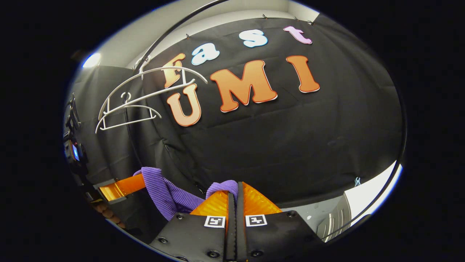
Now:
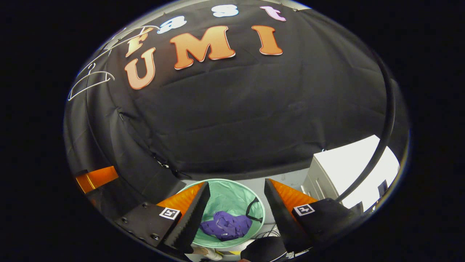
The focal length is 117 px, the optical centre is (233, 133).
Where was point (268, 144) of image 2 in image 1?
[307, 179]
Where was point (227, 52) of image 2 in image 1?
[270, 94]
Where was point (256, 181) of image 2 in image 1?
hidden
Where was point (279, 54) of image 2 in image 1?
[317, 90]
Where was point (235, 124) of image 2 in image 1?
[279, 164]
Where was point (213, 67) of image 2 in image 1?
[257, 111]
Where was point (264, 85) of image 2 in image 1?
[306, 126]
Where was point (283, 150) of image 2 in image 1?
[320, 184]
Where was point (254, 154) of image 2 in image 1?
[294, 188]
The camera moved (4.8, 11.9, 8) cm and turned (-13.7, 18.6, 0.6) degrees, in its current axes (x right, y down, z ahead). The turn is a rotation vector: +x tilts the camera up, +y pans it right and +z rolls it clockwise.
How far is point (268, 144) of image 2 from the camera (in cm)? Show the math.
In image 1: (307, 179)
Lens distortion: too large to triangulate
Depth ≈ 91.4 cm
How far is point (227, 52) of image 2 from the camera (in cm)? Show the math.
In image 1: (270, 94)
Lens distortion: too large to triangulate
Depth ≈ 54.9 cm
